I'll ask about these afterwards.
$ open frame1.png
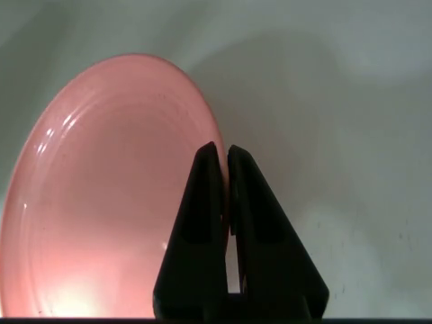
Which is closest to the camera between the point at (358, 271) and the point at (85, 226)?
I'd say the point at (358, 271).
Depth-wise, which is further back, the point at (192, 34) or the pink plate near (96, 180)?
The point at (192, 34), I'd say.
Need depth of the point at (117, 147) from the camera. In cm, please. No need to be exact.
Close to 16cm.
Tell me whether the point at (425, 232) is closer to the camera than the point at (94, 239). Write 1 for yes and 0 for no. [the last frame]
1
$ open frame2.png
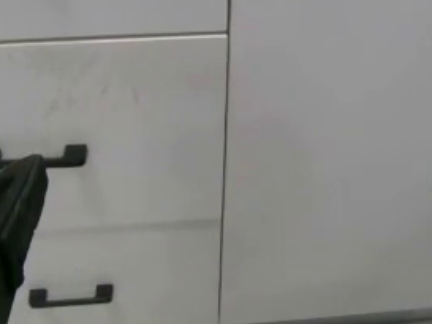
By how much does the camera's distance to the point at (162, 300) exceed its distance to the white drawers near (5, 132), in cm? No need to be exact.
Just about 18cm.
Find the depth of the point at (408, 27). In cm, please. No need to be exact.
It's 48cm away.
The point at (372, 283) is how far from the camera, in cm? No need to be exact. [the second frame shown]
The camera is 70cm from the point at (372, 283).
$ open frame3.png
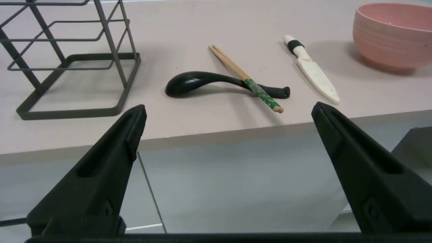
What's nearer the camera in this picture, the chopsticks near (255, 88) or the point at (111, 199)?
Closer: the point at (111, 199)
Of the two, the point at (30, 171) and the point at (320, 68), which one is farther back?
The point at (320, 68) is further.
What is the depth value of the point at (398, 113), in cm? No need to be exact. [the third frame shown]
Estimated at 27cm.
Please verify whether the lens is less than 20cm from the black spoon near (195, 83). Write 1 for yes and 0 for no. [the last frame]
0
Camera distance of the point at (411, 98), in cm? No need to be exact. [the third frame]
The point at (411, 98) sits about 29cm away.
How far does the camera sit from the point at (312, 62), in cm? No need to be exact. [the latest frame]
Its depth is about 35cm.
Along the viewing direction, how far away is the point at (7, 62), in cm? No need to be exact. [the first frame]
The depth is 39cm.
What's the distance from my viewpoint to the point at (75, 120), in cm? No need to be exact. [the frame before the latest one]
Its depth is about 49cm.
